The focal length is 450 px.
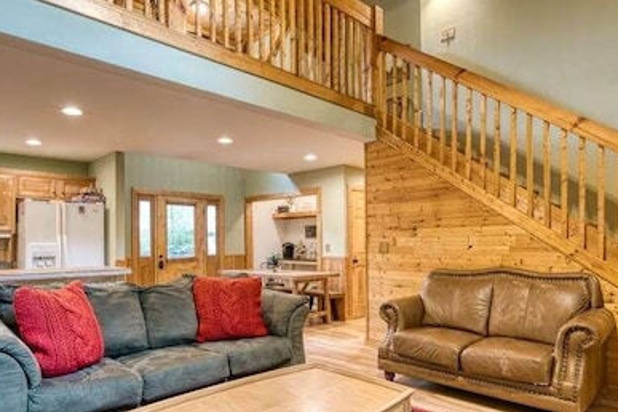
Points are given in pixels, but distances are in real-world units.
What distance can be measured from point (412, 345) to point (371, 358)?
109 cm

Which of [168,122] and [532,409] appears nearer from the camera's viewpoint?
[532,409]

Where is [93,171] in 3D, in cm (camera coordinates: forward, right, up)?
(652, -319, 49)

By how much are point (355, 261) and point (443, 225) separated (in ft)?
8.92

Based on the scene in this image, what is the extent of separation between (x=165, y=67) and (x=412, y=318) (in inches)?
107

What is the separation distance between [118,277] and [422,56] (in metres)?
3.69

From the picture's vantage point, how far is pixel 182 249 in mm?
7260

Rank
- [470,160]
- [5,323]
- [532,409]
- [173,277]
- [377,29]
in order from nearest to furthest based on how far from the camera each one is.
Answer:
[5,323], [532,409], [470,160], [377,29], [173,277]

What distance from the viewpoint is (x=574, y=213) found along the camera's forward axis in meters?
4.60

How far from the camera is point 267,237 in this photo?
348 inches

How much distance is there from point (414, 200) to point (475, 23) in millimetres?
2459

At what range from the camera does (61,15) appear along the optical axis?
8.41 ft

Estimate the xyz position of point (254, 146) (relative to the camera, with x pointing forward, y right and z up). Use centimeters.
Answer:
(547, -67, 71)

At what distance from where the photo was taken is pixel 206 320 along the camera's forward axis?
3260mm

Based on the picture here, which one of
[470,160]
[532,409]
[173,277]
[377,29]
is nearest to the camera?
[532,409]

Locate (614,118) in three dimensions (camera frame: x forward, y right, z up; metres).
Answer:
(4.56, 2.91, 0.81)

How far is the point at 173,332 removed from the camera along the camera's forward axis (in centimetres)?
311

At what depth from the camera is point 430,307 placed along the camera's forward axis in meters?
3.87

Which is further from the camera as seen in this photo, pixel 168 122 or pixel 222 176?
pixel 222 176

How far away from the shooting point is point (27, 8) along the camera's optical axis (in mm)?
2426

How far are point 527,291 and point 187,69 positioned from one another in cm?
300

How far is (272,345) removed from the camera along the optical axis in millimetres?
3195

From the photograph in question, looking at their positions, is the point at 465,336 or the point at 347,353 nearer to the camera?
the point at 465,336
